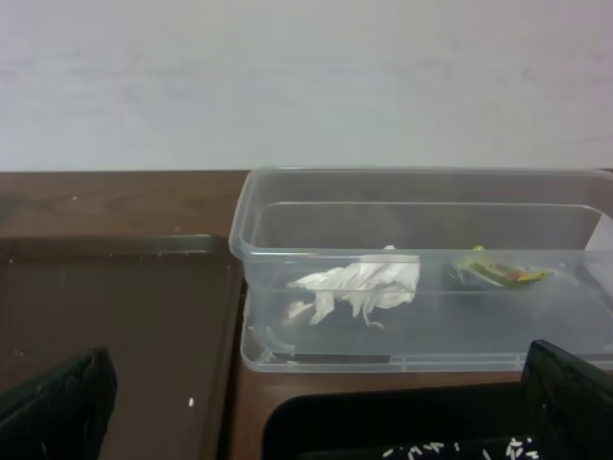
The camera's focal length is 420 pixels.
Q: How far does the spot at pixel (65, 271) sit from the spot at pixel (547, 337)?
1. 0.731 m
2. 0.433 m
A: 2. 0.433 m
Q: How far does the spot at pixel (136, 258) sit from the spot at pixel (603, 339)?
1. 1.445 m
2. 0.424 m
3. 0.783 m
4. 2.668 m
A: 2. 0.424 m
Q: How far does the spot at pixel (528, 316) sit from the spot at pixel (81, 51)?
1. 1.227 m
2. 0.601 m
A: 2. 0.601 m
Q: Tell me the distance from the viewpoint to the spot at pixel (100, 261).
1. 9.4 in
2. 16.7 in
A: 2. 16.7 in
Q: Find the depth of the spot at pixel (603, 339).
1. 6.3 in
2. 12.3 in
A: 2. 12.3 in
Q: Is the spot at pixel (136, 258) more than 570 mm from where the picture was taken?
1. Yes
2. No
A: 2. No
